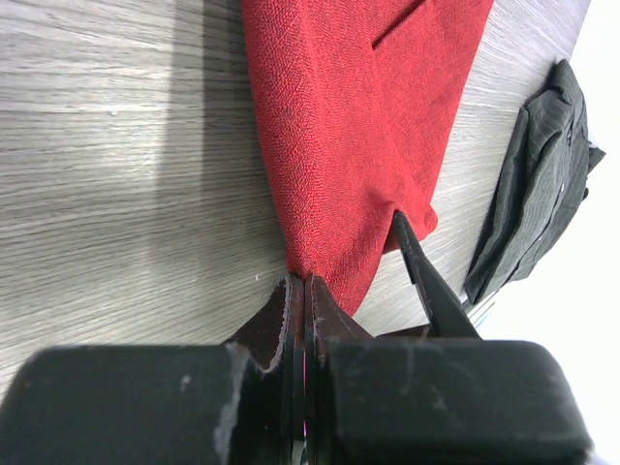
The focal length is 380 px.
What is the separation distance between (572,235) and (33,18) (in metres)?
0.802

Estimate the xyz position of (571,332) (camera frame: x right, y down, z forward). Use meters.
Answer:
(0.493, 0.186, 0.712)

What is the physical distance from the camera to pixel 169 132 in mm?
146

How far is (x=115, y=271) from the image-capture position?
0.148 meters

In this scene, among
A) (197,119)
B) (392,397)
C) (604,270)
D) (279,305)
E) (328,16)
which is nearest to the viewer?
(392,397)

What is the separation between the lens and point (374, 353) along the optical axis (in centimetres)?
3.4

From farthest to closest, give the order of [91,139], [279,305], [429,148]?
[429,148] → [91,139] → [279,305]

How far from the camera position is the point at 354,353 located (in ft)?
0.111

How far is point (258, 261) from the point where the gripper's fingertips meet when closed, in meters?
0.064

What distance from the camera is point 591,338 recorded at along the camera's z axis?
27.26 inches

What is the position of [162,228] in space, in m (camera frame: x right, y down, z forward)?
(-0.062, -0.003, 0.157)

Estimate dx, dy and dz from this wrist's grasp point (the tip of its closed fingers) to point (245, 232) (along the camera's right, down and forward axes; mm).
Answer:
(-30, -19, 44)

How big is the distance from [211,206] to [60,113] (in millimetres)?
69

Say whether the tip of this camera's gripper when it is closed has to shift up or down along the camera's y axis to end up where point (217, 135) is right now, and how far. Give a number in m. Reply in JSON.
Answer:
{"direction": "up", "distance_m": 0.061}

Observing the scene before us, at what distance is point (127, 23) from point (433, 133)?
0.218 m

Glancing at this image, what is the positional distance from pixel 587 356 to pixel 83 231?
854mm

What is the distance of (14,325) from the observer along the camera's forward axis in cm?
12.7

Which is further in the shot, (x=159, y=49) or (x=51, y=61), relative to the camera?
(x=159, y=49)

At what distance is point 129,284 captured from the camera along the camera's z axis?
0.506 feet

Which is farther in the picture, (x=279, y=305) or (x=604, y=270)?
(x=604, y=270)

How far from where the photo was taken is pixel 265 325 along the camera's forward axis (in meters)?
0.089

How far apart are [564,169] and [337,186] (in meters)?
0.519

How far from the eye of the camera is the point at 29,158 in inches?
4.53

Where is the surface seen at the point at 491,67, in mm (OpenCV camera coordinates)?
(175, -162, 365)

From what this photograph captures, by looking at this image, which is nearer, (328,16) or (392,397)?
(392,397)

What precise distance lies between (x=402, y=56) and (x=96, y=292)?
20.6cm

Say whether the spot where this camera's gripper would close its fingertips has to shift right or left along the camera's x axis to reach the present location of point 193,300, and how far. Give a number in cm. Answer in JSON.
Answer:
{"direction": "left", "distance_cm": 5.3}
